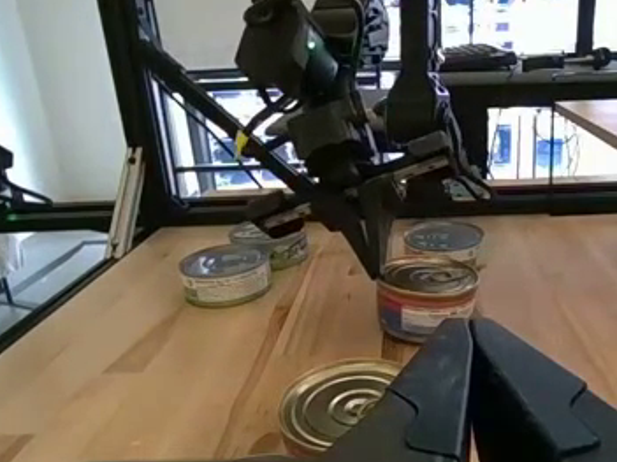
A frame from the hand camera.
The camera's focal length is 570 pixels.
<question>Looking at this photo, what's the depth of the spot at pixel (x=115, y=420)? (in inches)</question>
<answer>Approximately 16.1 inches.</answer>
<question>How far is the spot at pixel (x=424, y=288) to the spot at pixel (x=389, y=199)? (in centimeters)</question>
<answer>I'd say 9.0 centimeters.</answer>
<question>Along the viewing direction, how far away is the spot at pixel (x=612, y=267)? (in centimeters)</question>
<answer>53.1 centimeters, roughly.</answer>
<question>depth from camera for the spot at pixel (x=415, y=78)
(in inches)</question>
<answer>The camera is 26.9 inches from the spot at pixel (x=415, y=78).</answer>
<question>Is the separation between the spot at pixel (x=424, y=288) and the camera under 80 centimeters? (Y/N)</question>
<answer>Y</answer>
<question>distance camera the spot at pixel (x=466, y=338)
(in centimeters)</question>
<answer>9.0 centimeters or so.</answer>
